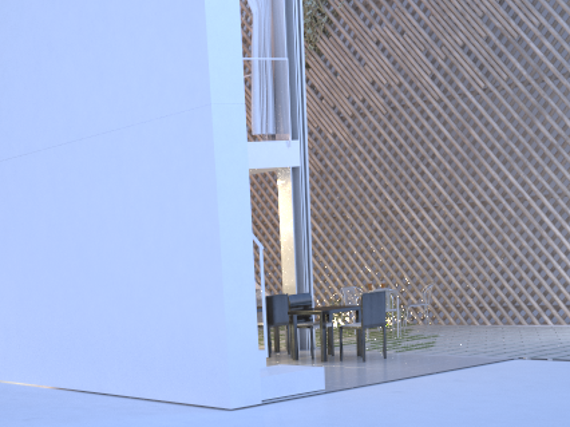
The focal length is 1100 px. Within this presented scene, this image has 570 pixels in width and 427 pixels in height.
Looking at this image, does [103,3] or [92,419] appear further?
[103,3]

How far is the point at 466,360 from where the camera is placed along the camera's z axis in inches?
271

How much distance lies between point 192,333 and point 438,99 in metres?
4.39

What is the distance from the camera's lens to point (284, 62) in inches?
326

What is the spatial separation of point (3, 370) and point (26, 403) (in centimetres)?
134

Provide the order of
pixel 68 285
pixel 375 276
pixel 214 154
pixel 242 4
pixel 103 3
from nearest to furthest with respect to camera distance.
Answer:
pixel 214 154, pixel 103 3, pixel 68 285, pixel 375 276, pixel 242 4

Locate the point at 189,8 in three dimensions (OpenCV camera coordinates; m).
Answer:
(-0.45, -0.86, 5.69)

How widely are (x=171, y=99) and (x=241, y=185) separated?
0.55m

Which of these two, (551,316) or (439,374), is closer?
(439,374)

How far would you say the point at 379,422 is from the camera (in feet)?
16.1

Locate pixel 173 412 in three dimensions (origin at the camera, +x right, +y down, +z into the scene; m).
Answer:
(-0.55, 0.94, 5.65)

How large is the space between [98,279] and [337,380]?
1.48m

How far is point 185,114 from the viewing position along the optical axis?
576 cm

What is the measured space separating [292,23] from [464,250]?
7.55 ft

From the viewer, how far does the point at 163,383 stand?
6.05 meters

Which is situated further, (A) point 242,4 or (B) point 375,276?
(A) point 242,4

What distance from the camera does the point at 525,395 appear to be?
5390mm

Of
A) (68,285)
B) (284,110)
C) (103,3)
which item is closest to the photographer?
(103,3)

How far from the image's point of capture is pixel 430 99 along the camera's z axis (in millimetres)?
9694

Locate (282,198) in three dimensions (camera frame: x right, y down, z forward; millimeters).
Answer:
(-15, -85, 8336)

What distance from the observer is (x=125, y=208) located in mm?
6263

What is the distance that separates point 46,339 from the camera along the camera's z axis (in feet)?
23.5

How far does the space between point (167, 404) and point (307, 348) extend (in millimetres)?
2448
